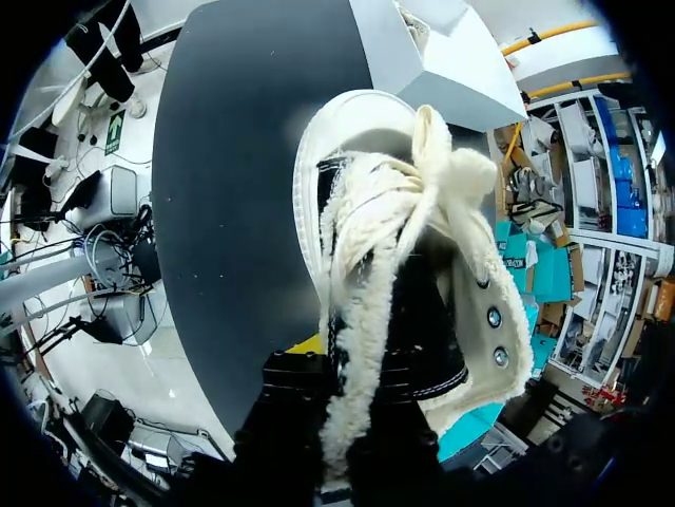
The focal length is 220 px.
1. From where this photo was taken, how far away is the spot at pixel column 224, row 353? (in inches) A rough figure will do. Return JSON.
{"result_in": 12}
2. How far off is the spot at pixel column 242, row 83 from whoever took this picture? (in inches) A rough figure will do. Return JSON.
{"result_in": 10}
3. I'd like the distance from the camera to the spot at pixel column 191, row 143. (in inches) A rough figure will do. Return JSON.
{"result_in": 10}
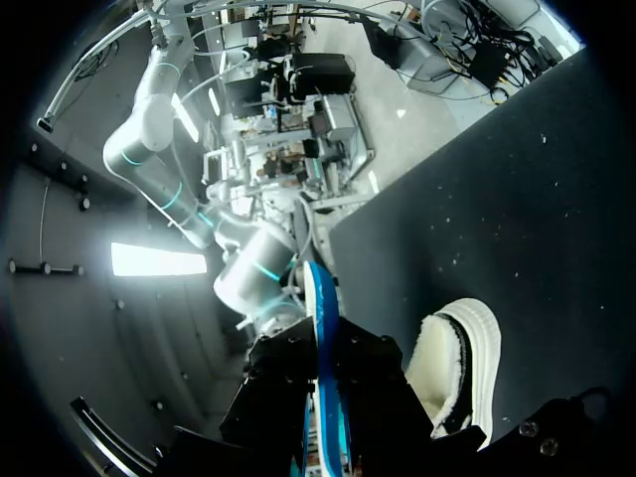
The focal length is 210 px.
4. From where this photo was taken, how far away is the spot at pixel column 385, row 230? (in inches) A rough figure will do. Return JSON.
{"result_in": 13}
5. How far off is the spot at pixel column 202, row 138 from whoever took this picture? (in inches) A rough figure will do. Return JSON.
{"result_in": 160}
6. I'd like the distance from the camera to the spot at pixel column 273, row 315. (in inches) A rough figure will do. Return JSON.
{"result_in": 13}
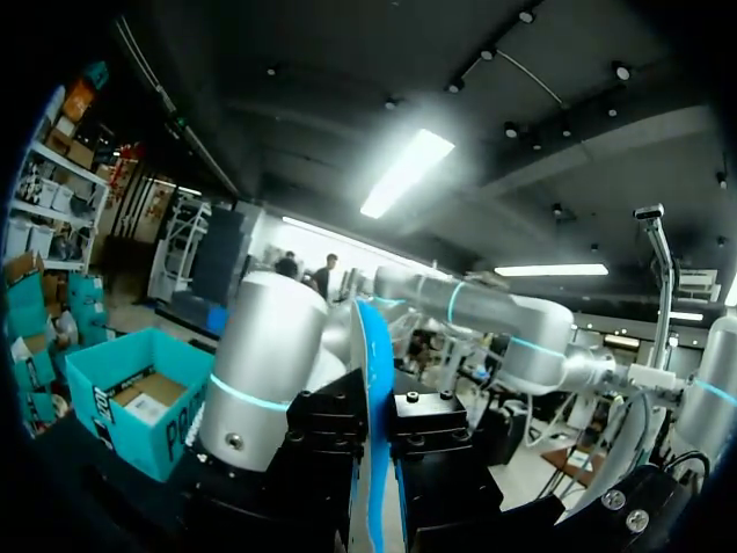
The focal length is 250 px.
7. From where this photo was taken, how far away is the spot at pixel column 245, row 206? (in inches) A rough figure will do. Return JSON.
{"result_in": 176}
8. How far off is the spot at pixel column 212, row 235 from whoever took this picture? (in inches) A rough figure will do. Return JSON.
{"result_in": 65}
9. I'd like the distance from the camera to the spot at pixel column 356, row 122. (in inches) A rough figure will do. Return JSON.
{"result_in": 91}
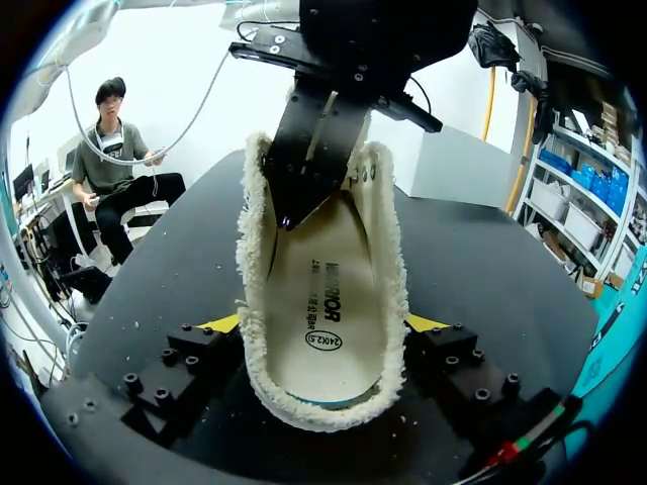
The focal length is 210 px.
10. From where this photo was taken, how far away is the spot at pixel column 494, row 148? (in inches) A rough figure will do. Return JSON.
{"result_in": 12}
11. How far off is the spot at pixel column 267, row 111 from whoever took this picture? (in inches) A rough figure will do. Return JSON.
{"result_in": 45}
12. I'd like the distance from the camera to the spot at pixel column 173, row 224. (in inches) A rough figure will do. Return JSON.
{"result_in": 8}
